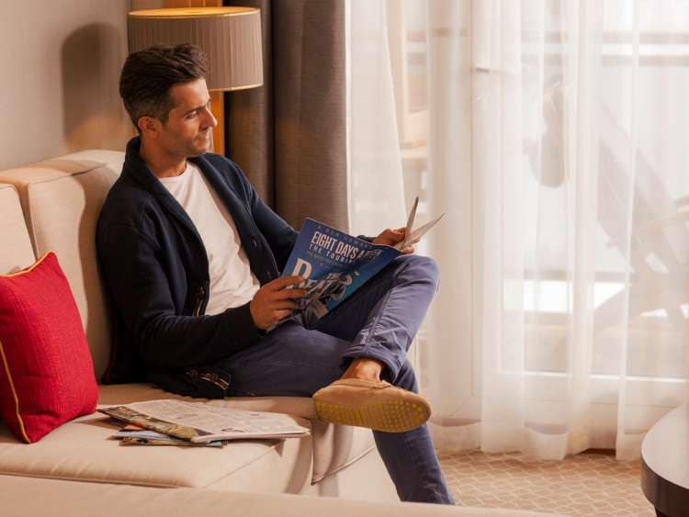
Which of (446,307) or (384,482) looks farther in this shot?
(446,307)

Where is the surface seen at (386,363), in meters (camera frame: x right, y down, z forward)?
(0.10, 0.24, 4.29)

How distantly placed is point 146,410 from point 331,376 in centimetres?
56

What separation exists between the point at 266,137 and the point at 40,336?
2.32m

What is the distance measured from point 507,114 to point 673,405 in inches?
42.5

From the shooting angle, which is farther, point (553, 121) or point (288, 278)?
point (553, 121)

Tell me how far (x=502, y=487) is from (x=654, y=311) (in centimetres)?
79

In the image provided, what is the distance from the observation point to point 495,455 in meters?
6.15

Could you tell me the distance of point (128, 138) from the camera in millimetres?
6103

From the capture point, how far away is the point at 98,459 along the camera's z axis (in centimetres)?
367

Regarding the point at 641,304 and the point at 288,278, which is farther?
the point at 641,304

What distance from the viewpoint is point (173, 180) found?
4917 millimetres

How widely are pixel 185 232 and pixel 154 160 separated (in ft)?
0.89

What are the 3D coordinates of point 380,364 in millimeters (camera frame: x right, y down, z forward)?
(84, 244, 4297)

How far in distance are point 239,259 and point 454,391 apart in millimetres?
1472

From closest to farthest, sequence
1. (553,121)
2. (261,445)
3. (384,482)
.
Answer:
(261,445), (384,482), (553,121)

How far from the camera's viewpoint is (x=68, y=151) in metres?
5.46

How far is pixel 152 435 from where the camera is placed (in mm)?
3853

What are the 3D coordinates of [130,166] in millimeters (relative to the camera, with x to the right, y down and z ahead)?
(-542, -233, 4718)

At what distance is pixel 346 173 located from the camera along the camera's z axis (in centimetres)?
610

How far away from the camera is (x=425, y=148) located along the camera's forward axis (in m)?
6.16

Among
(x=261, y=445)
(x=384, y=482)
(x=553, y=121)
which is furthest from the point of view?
(x=553, y=121)

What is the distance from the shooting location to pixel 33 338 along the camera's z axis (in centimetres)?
384
